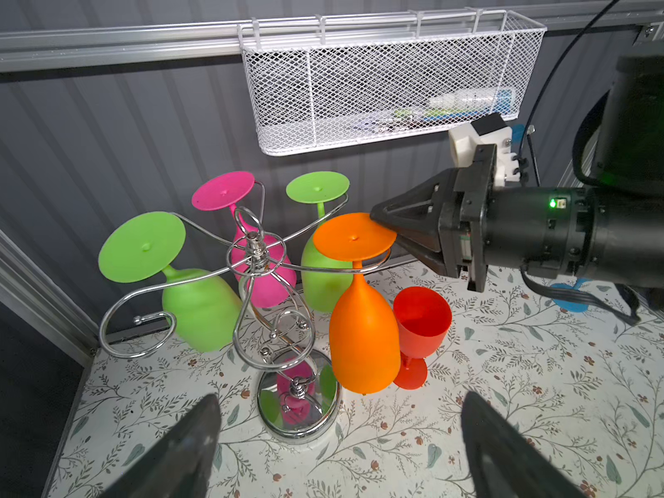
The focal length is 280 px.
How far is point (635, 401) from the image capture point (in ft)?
1.474

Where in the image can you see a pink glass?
(262, 280)

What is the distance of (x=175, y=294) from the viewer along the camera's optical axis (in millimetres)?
312

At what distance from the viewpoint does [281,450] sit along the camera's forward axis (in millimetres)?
434

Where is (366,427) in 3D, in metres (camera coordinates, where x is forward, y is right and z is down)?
(0.450, 0.057, 0.270)

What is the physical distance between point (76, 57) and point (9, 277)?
0.359 metres

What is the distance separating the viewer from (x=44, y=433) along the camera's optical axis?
1.558 ft

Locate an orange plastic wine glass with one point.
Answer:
(363,336)

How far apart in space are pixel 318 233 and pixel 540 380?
1.623 feet

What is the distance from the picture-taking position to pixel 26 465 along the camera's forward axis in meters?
0.436

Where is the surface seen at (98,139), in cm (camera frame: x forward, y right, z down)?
(40.5, -33.0, -14.4)

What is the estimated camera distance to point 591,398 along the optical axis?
1.497ft

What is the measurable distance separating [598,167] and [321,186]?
24.6 centimetres

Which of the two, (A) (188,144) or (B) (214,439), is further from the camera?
(A) (188,144)

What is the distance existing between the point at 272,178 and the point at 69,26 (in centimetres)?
29.3

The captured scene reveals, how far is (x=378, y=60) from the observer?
334 millimetres

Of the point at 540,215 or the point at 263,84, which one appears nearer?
the point at 540,215

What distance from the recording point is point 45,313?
0.513 metres
